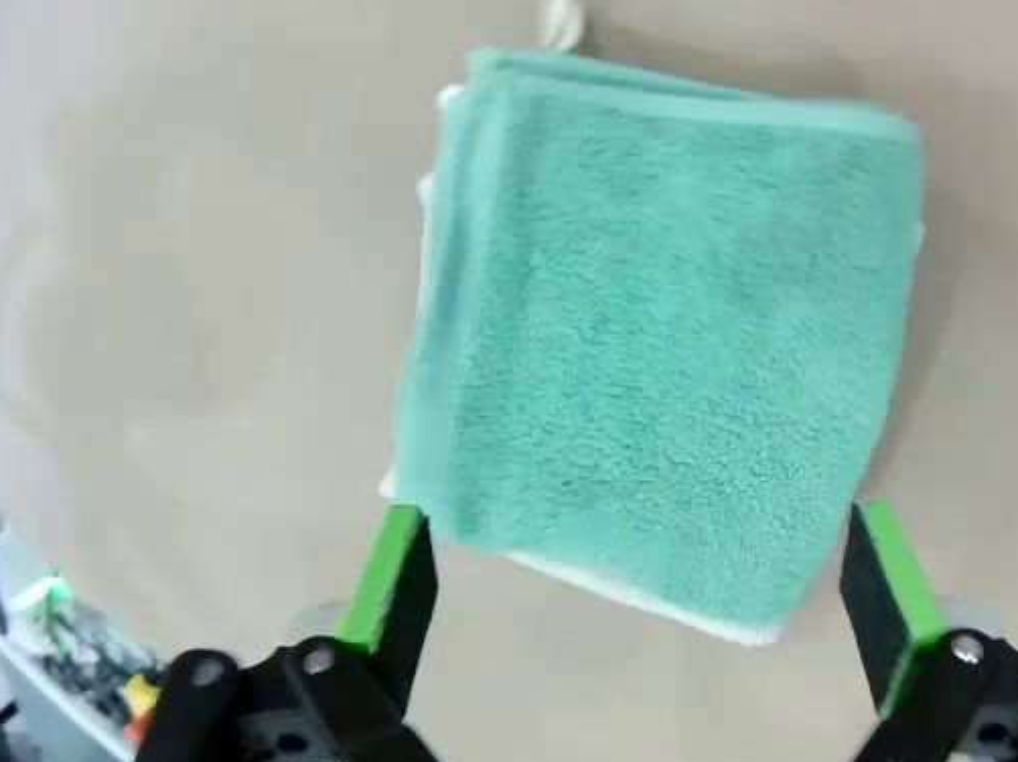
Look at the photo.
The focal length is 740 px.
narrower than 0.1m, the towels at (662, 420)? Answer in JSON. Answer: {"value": false}
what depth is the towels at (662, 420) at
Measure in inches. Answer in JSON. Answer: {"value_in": 10.1}
